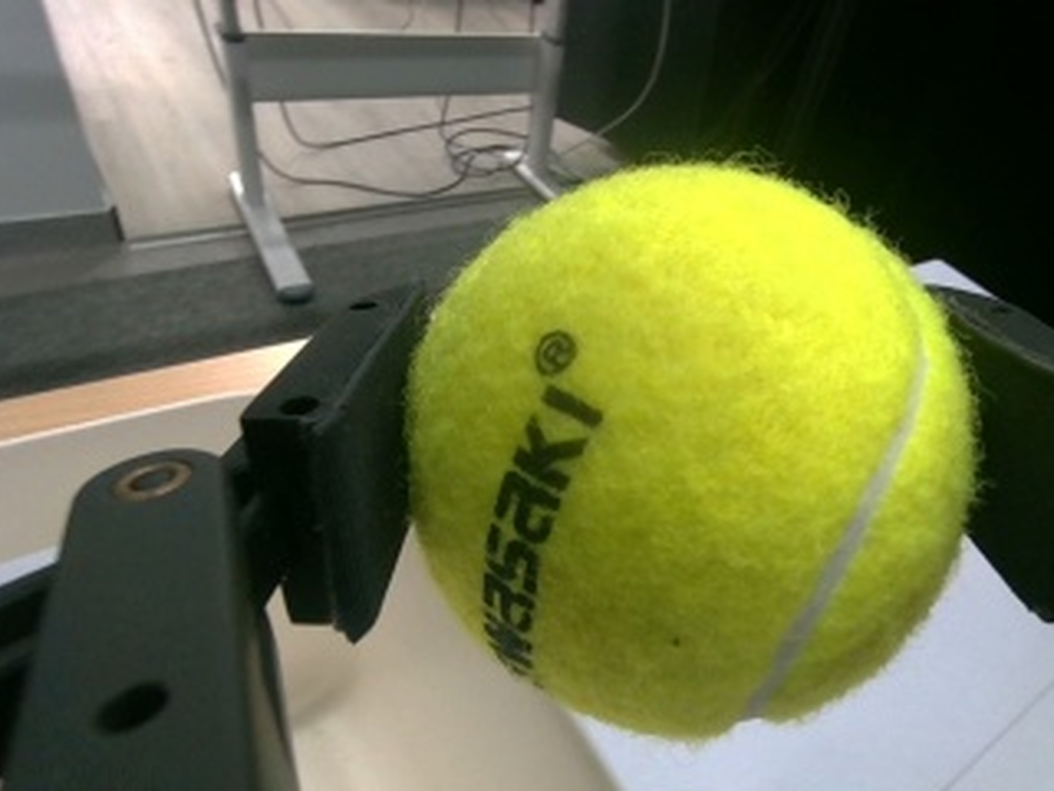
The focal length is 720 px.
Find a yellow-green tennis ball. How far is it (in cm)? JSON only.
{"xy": [690, 436], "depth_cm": 6.9}
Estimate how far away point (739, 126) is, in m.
1.773
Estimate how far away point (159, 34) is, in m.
2.444
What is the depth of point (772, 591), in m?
0.071
